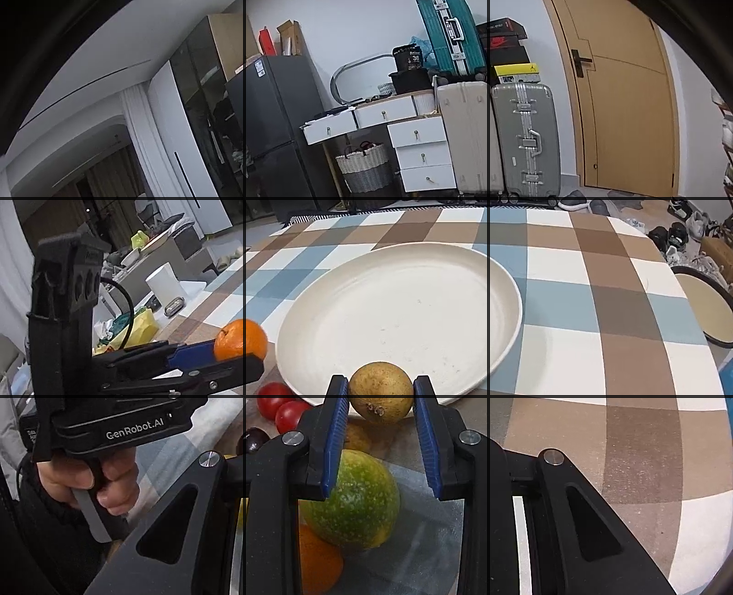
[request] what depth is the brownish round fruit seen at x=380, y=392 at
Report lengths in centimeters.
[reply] 10.7 centimetres
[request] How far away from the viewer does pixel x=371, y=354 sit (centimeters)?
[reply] 21.7 centimetres
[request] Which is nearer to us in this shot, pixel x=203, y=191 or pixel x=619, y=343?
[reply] pixel x=619, y=343
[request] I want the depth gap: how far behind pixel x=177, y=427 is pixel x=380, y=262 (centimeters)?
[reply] 19.3 centimetres
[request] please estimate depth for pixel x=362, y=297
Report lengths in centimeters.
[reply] 27.7 centimetres
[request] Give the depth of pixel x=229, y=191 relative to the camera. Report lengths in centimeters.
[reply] 240.2 centimetres
